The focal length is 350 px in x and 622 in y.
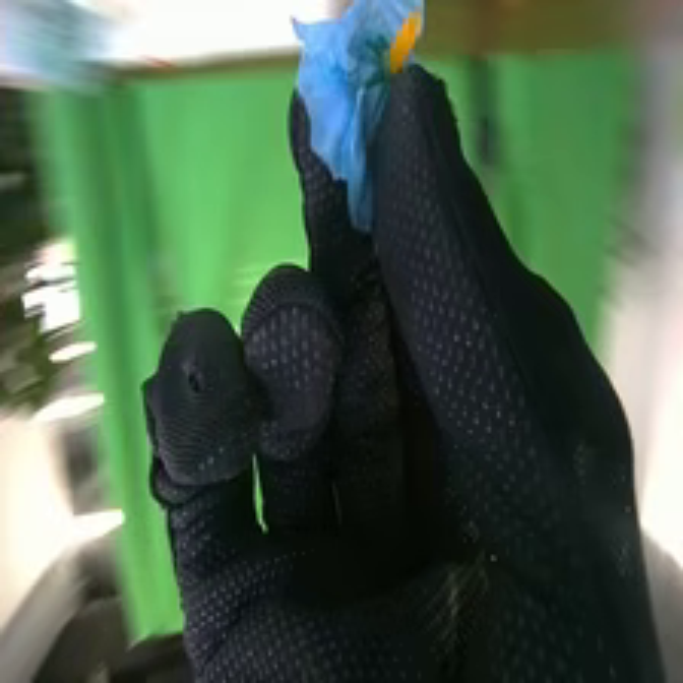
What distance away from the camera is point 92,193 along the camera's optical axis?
1133mm

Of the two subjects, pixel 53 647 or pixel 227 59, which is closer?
pixel 227 59

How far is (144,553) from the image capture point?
1.305 meters

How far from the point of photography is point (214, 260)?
1.238 m

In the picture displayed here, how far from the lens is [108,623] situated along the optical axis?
267.0 cm

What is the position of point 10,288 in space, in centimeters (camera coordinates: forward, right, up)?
(221.8, -216.6, 18.6)

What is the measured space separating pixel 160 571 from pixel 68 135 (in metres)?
0.921

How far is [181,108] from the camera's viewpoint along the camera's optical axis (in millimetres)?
1159

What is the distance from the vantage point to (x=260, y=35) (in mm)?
279

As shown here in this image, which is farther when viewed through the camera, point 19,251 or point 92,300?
point 19,251

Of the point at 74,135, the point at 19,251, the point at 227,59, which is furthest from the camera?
the point at 19,251

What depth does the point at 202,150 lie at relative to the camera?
3.888 ft

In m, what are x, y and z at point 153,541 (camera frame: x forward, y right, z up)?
(1.309, -0.730, -0.435)

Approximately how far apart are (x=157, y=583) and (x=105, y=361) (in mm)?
518

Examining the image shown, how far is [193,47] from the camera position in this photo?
282 mm

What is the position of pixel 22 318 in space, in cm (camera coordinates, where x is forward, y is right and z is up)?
(225.0, -212.0, 7.6)

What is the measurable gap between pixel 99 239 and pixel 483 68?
4.075ft

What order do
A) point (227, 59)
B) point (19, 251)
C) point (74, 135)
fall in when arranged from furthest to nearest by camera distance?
point (19, 251)
point (74, 135)
point (227, 59)

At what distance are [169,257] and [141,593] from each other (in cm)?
74.0

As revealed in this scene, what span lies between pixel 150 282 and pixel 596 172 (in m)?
1.603

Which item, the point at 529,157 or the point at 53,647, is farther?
the point at 53,647

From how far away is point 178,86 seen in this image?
115.0 centimetres

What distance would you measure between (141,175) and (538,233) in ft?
4.568
